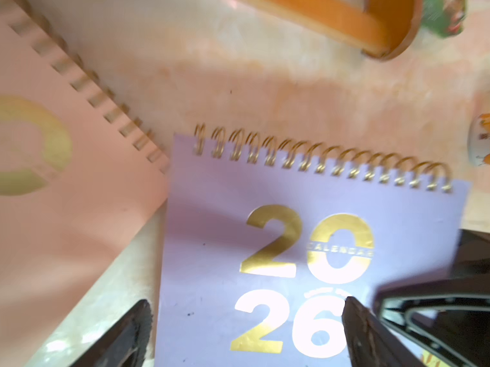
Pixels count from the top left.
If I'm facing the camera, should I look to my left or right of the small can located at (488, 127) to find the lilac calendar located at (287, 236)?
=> Right
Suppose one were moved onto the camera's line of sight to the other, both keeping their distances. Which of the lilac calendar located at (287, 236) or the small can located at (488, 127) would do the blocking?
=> The lilac calendar
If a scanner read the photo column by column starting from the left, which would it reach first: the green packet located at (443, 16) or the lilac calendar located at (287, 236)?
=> The lilac calendar
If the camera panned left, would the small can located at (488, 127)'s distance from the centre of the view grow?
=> Yes
